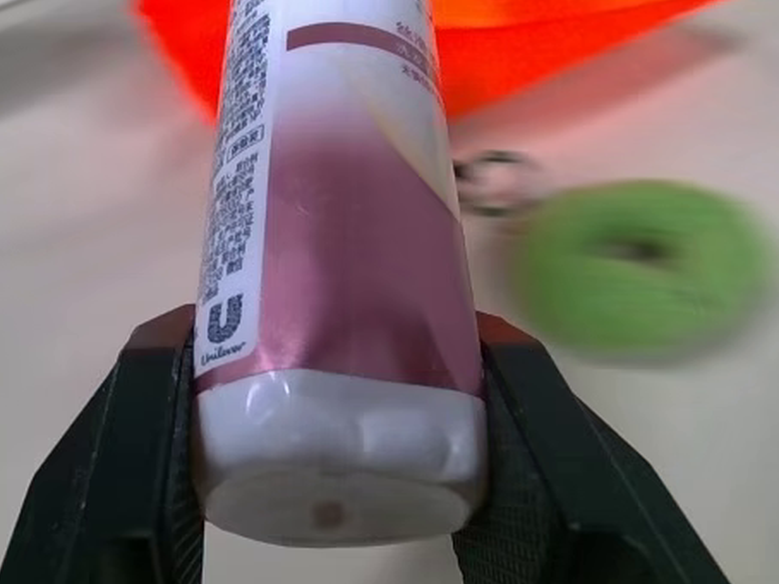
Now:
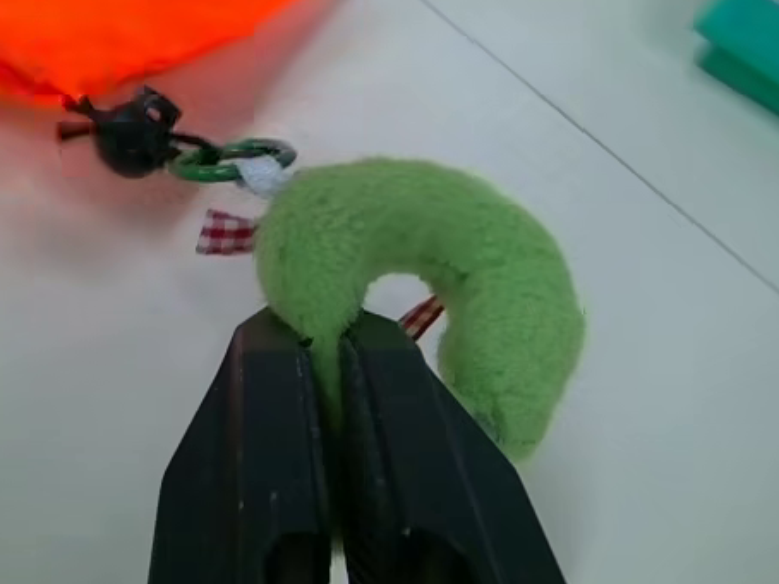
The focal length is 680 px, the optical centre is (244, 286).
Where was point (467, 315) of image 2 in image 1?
moved
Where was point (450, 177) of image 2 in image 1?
moved
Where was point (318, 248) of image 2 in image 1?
moved
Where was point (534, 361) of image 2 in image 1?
moved
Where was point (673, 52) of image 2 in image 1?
out of view
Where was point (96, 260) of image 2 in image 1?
hidden
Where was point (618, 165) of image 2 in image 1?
out of view
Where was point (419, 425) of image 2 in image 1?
on the gripper
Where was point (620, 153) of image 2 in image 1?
out of view
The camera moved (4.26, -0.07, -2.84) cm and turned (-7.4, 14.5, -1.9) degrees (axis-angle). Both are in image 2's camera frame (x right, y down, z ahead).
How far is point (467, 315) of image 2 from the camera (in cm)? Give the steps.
Match in image 1: it moved, so can't triangulate
Depth by eye ≈ 9.4 cm
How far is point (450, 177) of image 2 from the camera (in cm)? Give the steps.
Match in image 1: it moved, so can't triangulate
Depth by eye ≈ 9.6 cm
